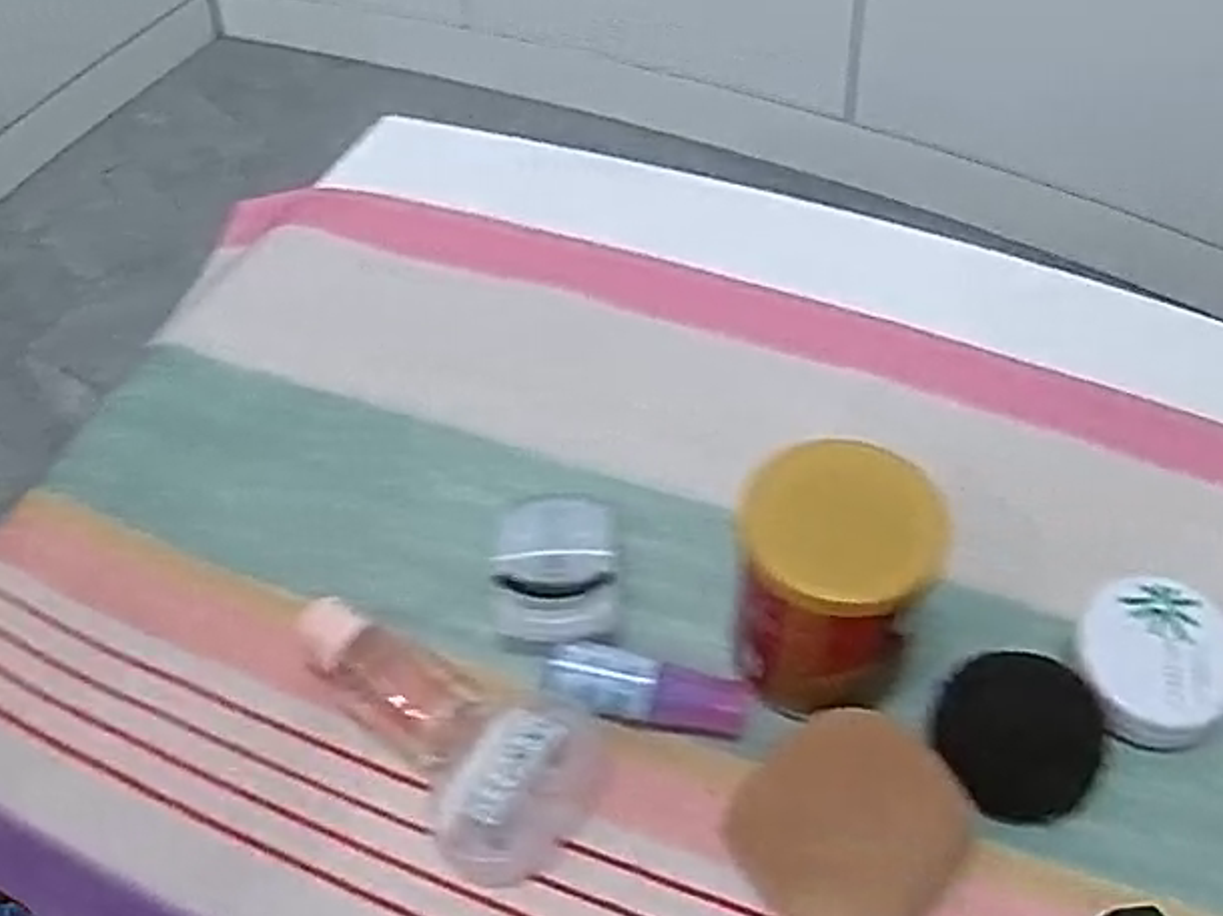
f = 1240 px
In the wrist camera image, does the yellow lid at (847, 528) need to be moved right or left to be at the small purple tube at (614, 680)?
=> left
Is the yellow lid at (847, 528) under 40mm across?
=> no
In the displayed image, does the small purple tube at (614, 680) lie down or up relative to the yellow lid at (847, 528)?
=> down
